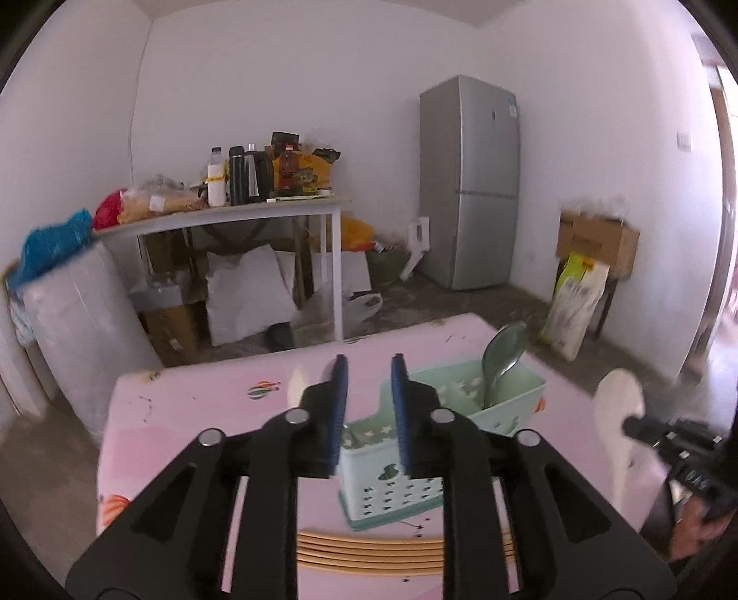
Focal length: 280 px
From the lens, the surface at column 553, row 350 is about 50in away.
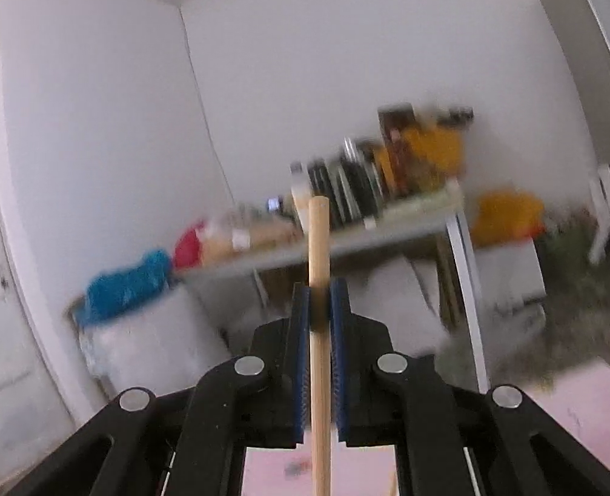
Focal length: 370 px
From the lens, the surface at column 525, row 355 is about 49in away.
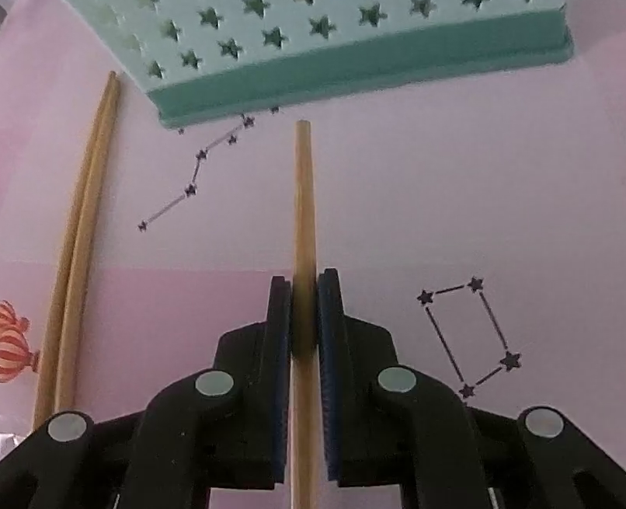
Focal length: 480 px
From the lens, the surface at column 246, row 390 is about 3in away.
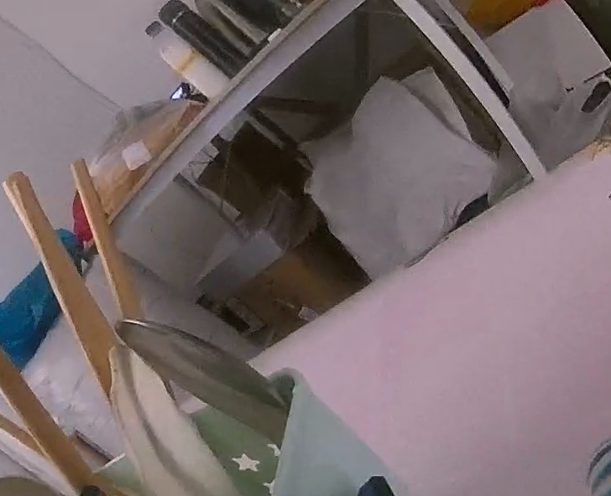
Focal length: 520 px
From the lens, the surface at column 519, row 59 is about 57in away.
